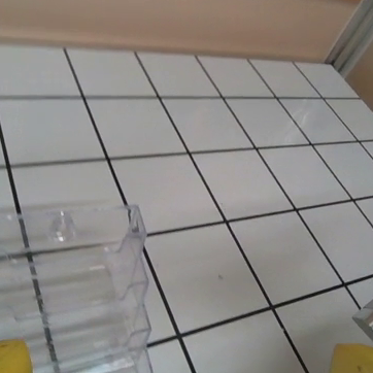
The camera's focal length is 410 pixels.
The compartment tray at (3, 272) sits 26.5 centimetres from the gripper's fingertips.
